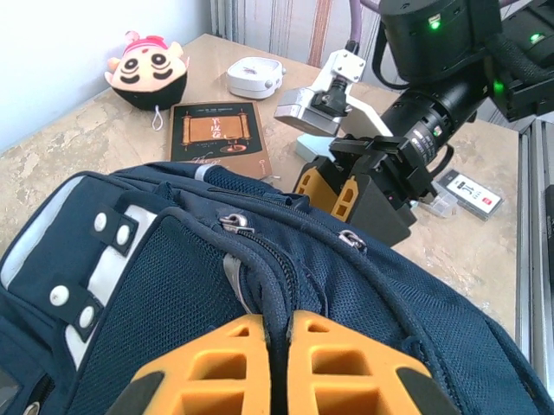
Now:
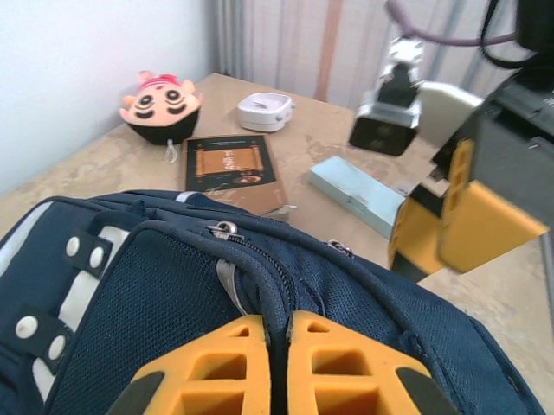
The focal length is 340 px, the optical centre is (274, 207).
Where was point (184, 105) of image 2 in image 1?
[170, 69]
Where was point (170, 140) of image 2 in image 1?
[156, 106]
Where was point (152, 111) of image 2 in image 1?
[138, 76]
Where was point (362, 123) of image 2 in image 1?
moved
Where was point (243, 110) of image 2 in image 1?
[232, 75]
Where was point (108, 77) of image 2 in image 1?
[92, 37]
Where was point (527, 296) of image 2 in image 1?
[497, 268]
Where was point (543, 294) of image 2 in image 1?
[512, 267]
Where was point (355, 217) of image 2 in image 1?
hidden
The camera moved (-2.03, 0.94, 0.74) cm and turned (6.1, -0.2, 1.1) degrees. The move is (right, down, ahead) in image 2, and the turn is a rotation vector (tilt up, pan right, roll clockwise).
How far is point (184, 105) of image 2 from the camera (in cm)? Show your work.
In image 1: (170, 69)
Lens distortion: small
Without the rotation = (170, 69) rotated by (-6.1, 0.2, -1.1) degrees = (173, 112)
Disparity in x = 173 − 184 = -11 px
Pixels from centre = 173 − 274 = -101 px
Depth = (focal length × move right − pixels from centre × move ahead) ÷ disparity = (340 × (-2.03) − (-101) × 0.74) ÷ (-11) = (-690.2 − (-74.74)) ÷ (-11) = -615.46 ÷ (-11) = 56.0 cm
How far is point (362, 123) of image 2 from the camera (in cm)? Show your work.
In image 1: it moved, so can't triangulate
Estimated depth ≈ 20.7 cm
